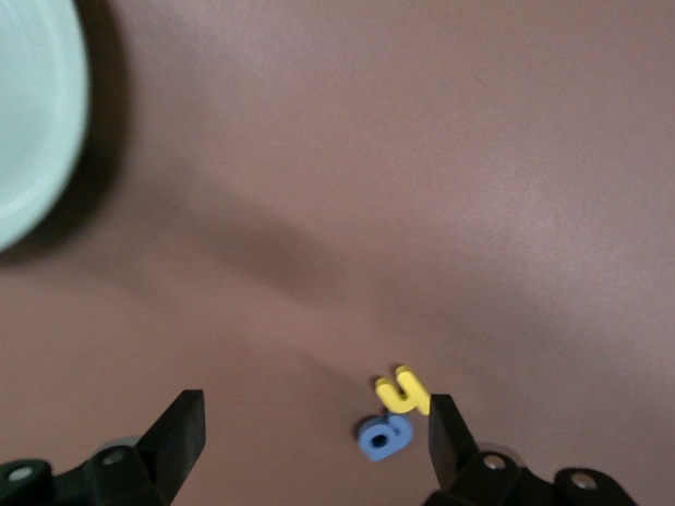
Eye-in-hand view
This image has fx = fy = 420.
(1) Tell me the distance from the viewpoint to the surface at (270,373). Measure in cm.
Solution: 25.1cm
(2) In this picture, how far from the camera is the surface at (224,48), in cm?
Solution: 20.6cm
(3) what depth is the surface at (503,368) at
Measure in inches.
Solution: 9.8in
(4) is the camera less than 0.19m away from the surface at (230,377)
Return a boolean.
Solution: False
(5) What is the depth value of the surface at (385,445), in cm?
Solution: 25.5cm
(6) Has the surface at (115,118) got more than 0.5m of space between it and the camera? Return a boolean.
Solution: False
